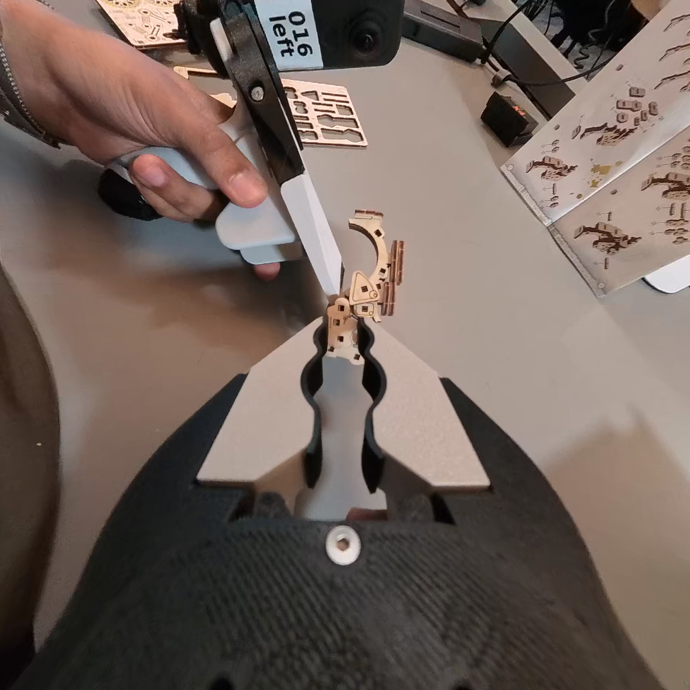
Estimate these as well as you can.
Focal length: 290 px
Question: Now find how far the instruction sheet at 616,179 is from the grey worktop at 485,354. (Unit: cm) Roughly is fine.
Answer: about 21 cm

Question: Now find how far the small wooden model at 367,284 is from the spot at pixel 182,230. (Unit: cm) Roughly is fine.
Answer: about 15 cm

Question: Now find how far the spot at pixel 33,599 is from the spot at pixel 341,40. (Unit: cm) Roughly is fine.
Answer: about 32 cm

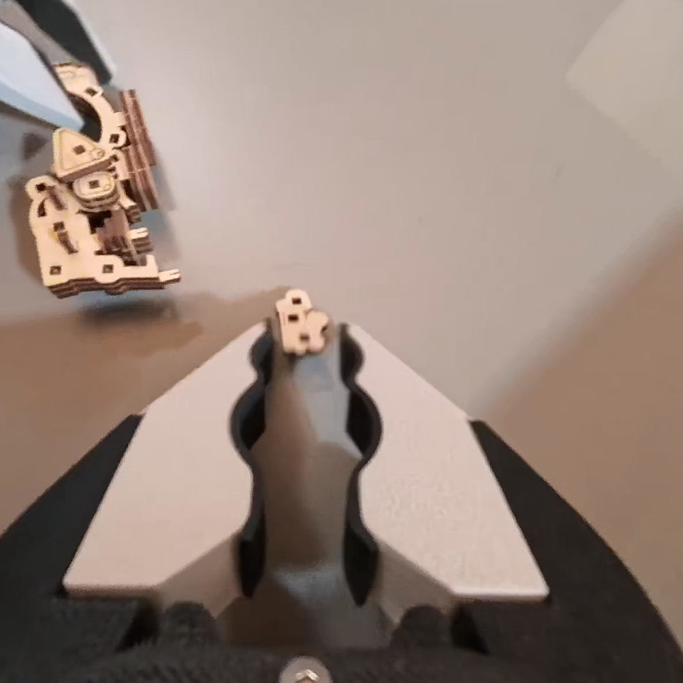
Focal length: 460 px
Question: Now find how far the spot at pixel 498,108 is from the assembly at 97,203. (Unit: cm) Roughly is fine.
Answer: about 16 cm

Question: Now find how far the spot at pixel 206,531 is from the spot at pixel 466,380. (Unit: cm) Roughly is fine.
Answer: about 11 cm

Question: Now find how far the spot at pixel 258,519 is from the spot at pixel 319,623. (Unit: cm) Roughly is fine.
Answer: about 8 cm

